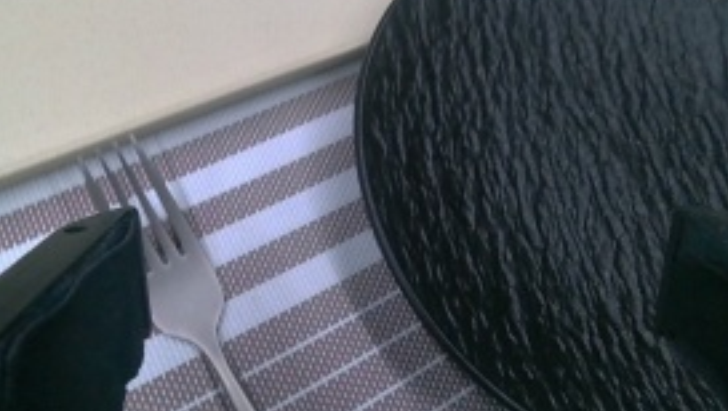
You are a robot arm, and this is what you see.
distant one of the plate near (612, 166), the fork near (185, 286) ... plate
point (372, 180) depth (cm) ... 18.3
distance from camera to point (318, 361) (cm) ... 18.2
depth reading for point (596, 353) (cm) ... 18.8
